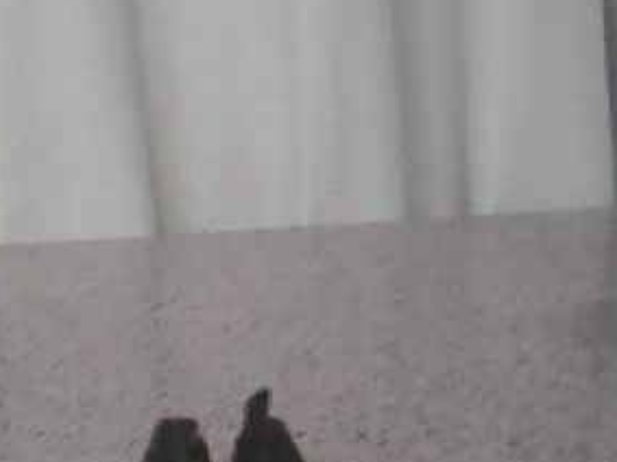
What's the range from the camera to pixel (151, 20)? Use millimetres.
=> I'd say 659 mm.
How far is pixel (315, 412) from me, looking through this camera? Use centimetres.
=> About 43.7 cm.
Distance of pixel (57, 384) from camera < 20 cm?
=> No
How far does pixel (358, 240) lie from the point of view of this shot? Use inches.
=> The camera is 25.6 in from pixel (358, 240).
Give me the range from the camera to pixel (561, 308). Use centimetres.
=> Depth: 54.2 cm.
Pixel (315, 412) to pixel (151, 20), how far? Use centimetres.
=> Approximately 31.8 cm.
